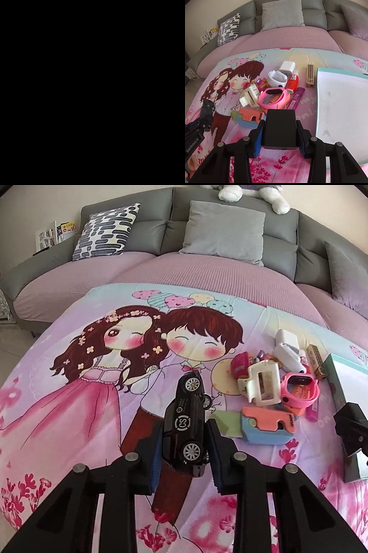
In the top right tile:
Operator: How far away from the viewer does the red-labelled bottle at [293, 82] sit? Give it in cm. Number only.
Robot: 22.1
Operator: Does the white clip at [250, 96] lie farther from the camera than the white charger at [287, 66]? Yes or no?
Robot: no
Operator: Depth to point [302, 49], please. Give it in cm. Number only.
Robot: 34.5
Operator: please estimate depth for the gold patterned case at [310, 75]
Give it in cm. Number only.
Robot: 22.5
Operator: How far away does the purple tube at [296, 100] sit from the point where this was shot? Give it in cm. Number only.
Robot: 20.0
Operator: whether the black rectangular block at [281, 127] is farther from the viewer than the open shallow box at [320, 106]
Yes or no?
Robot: no
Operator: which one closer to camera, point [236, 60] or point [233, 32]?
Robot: point [236, 60]
